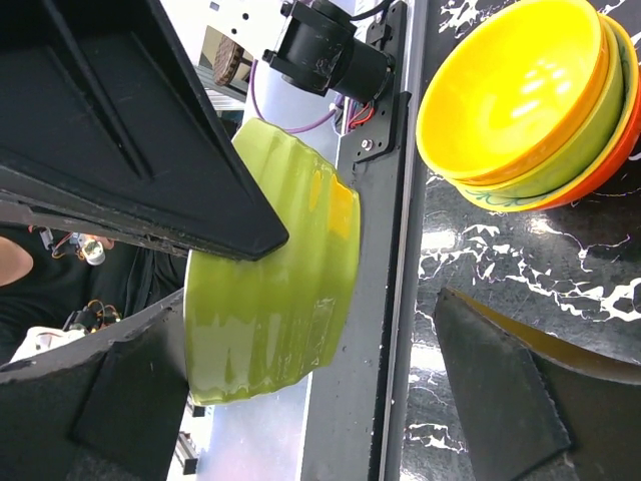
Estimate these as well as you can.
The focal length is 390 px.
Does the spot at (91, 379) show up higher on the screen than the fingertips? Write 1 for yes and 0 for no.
0
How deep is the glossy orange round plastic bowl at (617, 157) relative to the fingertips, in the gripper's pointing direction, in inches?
3.5in
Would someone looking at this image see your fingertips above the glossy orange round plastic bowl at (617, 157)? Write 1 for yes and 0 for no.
0
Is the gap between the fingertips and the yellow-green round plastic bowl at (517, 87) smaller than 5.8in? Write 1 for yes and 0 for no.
0
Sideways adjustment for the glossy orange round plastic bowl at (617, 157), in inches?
right: 6.3in
